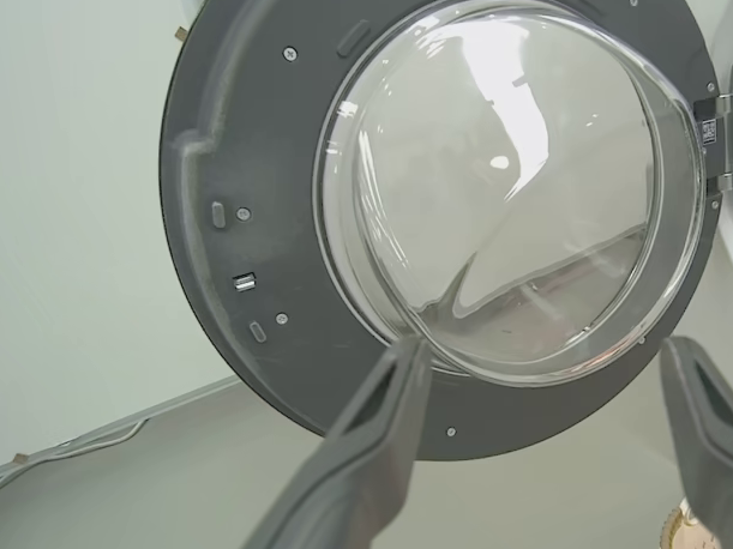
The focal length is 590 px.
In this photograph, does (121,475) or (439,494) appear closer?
(439,494)

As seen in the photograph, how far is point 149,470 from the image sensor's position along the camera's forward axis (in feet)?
3.45

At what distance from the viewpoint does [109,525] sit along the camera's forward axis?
941 millimetres

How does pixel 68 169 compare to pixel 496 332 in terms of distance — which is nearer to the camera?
pixel 496 332

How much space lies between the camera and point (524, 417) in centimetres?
46.1

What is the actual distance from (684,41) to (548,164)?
0.566 feet

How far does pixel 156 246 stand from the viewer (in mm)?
1074

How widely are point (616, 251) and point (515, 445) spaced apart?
0.18 m

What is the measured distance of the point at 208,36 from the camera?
0.36 m

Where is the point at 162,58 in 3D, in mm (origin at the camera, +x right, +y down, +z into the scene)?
(-307, -334, 1018)

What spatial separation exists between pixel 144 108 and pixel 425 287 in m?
0.81

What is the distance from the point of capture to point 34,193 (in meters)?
1.01

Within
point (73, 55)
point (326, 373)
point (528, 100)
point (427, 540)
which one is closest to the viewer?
point (528, 100)

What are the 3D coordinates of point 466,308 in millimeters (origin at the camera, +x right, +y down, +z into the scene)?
(60, 21, 367)

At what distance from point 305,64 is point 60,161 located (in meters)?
0.78

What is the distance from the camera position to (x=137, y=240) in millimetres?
1069

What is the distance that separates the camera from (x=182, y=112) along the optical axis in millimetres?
368

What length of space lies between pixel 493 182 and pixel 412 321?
101 millimetres

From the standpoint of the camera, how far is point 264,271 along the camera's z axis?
0.38 meters

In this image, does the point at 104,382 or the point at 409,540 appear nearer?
the point at 409,540

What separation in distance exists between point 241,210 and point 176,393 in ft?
2.77

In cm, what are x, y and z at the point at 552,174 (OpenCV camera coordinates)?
(11.2, -6.3, 35.3)

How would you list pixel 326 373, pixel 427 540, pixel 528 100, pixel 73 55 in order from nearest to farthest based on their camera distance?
pixel 528 100 < pixel 326 373 < pixel 427 540 < pixel 73 55
